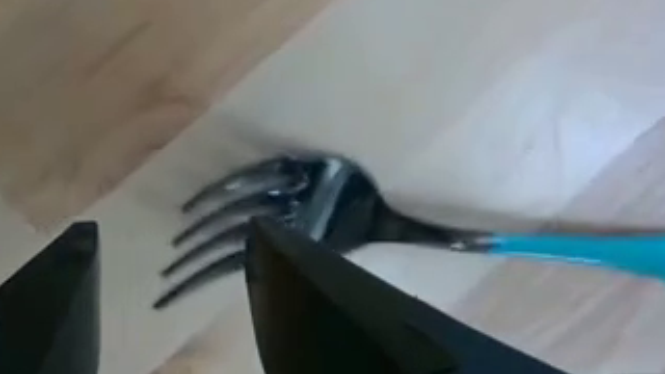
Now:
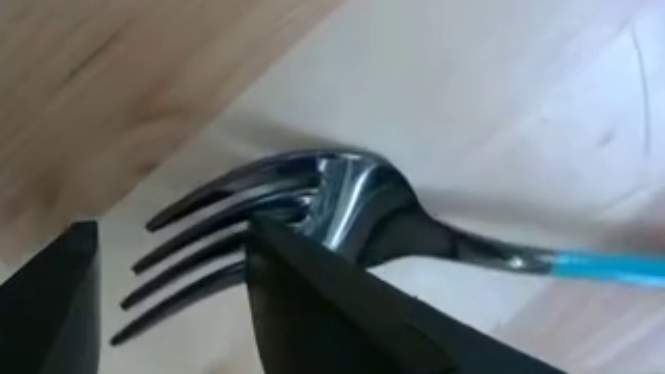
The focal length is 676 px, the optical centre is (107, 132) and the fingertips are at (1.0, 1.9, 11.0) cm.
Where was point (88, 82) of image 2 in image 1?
[113, 68]
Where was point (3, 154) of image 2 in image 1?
[41, 127]
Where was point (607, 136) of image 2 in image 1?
[528, 144]
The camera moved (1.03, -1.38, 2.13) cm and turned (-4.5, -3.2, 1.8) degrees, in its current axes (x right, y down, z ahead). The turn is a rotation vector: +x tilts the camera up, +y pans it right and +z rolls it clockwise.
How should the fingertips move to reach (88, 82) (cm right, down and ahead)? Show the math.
Match in image 1: (113, 68)
Lens distortion: small
With the camera's turn undone = (113, 68) rotated by (4.5, 3.2, -1.8) degrees = (148, 13)
Disparity in y = 13 - 82 = -69 px
Pixels from centre = 13 - 132 = -119 px
Depth = (focal length · move down - pixels from centre · move ahead) / disparity = (676 · (-1.38) - (-119) · 2.13) / (-69) = (-932.88 - (-253.47)) / (-69) = -679.41 / (-69) = 9.8 cm
Right of the camera = (x - centre x) · depth / focal length = (88 - 107) · 9.8 / 676 = -0.3 cm
Down from the camera = (y - centre y) · depth / focal length = (82 - 132) · 9.8 / 676 = -0.7 cm
Offset = (right, down, depth) - fingertips = (-0.3, -0.7, 9.8) - (1.0, 1.9, 11.0) = (-1.3, -2.6, -1.2) cm
Between the fingers? no
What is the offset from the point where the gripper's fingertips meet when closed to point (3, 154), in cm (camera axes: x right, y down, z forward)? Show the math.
Match in image 1: (41, 127)
Lens distortion: small
With the camera's turn undone = (41, 127) rotated by (4.5, 3.2, -1.8) degrees = (78, 75)
Disparity in y = 75 - 154 = -79 px
Pixels from centre = 75 - 132 = -57 px
Depth = (focal length · move down - pixels from centre · move ahead) / disparity = (676 · (-1.38) - (-57) · 2.13) / (-79) = (-932.88 - (-121.41)) / (-79) = -811.47 / (-79) = 10.3 cm
Right of the camera = (x - centre x) · depth / focal length = (3 - 107) · 10.3 / 676 = -1.6 cm
Down from the camera = (y - centre y) · depth / focal length = (154 - 132) · 10.3 / 676 = 0.3 cm
Offset = (right, down, depth) - fingertips = (-1.6, 0.3, 10.3) - (1.0, 1.9, 11.0) = (-2.6, -1.6, -0.7) cm
Between the fingers? maybe
